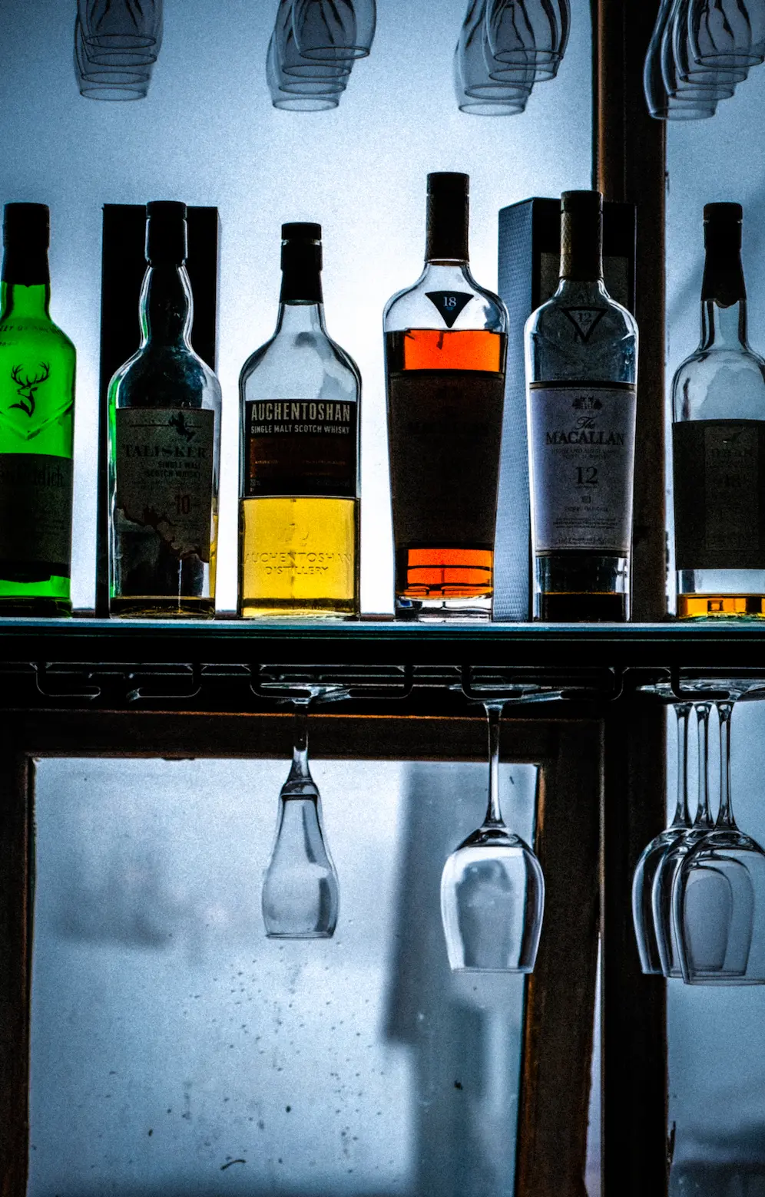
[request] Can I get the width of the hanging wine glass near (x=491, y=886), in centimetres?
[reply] About 6.8 cm
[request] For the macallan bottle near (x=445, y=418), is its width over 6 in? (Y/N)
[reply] N
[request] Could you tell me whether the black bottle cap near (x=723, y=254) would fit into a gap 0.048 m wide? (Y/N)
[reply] Y
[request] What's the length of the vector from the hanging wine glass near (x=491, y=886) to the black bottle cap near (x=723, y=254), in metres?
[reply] About 0.485 m
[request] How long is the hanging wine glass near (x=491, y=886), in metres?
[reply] About 0.184 m
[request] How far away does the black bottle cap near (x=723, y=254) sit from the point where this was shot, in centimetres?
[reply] About 157.1 cm
